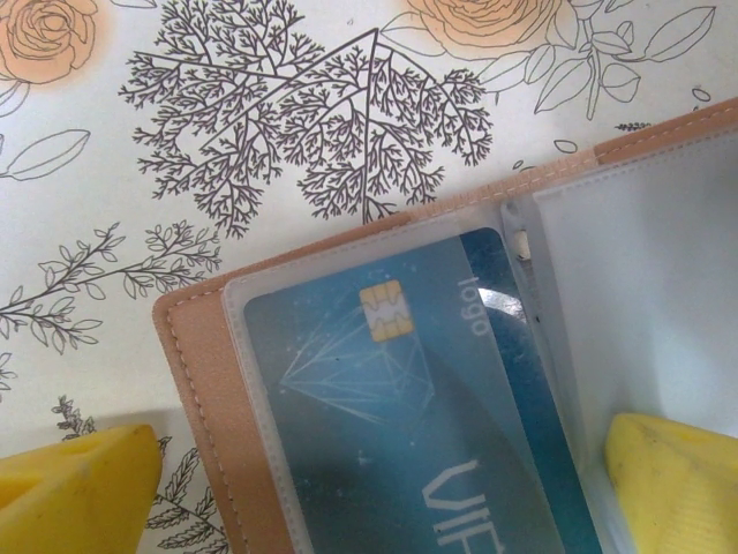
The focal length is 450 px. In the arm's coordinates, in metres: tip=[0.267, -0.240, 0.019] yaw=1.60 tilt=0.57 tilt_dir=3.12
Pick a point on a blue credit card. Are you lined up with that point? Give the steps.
Blue credit card: at (393, 427)
Going straight down, the gripper lands at: (381, 442)
Error right in the image ≈ 0.002 m
Error up in the image ≈ 0.004 m
Image right, in the arm's axes = (cos(yaw), sin(yaw)) = (cos(1.60), sin(1.60)) = (-0.029, 1.000)
Image up, in the arm's axes = (-sin(yaw), cos(yaw)) = (-1.000, -0.029)
Move = error right × image right + error up × image up = 0.002 × (-0.029, 1.000) + 0.004 × (-1.000, -0.029) = (-0.004, 0.002) m
New position = tip + move = (0.267, -0.240) + (-0.004, 0.002) = (0.263, -0.238) m
Length of the move = √((-0.004)² + 0.002²) = 0.004 m
Lined up (within 0.02 m)? 0.004 < 0.02, so yes
